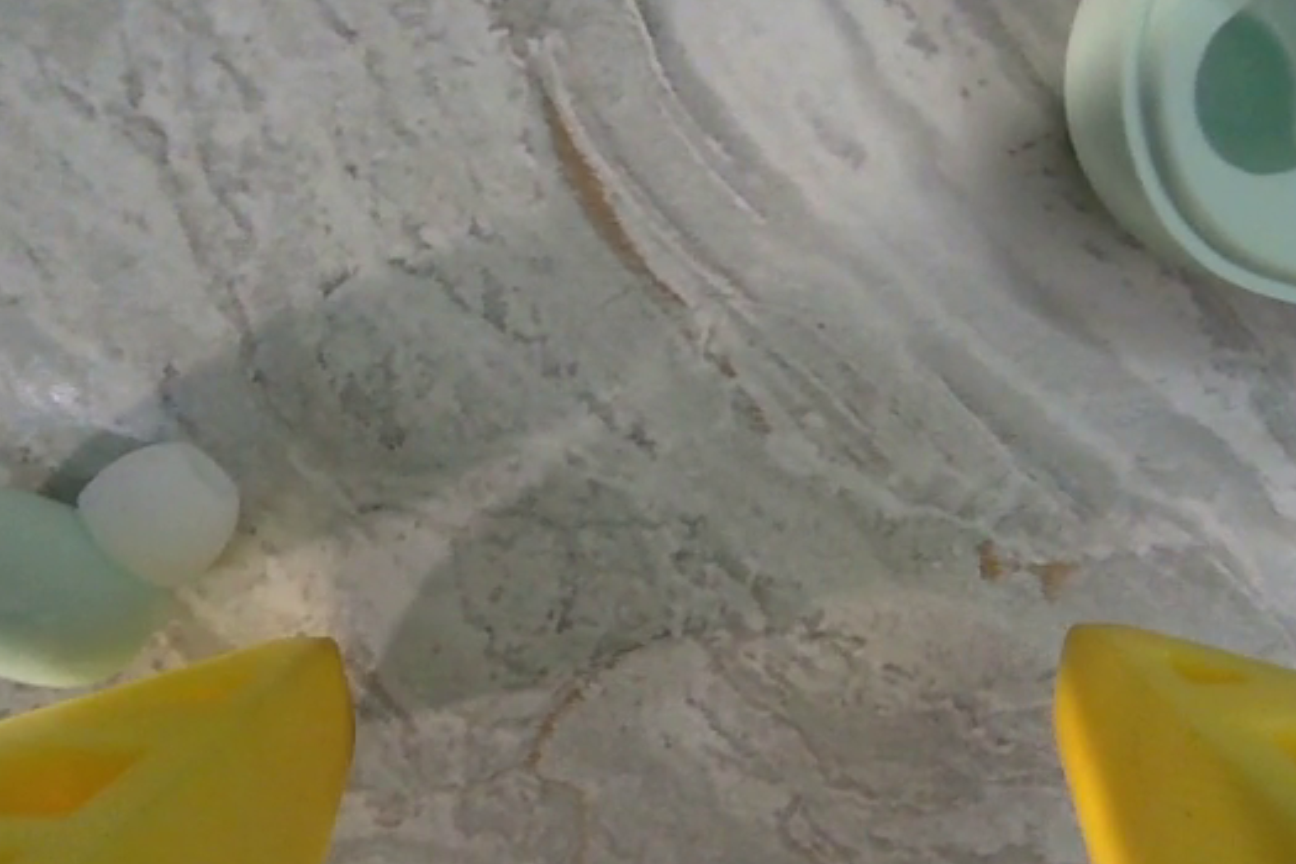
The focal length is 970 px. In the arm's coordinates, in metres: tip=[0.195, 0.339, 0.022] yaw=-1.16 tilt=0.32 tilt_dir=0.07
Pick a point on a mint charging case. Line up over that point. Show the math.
Mint charging case: pixel (1275, 65)
Going straight down, the gripper lands at: (697, 647)
Gap right in the image: about 0.047 m
Gap up in the image: about 0.056 m
Image right, in the arm's axes = (cos(yaw), sin(yaw)) = (cos(-1.16), sin(-1.16)) = (0.399, -0.917)
Image up, in the arm's axes = (-sin(yaw), cos(yaw)) = (0.917, 0.399)
Move = gap right * image right + gap up * image up = 0.047 * (0.399, -0.917) + 0.056 * (0.917, 0.399) = (0.070, -0.021) m
Goal = tip + move = (0.195, 0.339) + (0.070, -0.021) = (0.265, 0.318) m
Length of the move = sqrt(0.070^2 + (-0.021)^2) = 0.073 m
Lined up to begin with (within 0.02 m)? 0.073 >= 0.02, so no
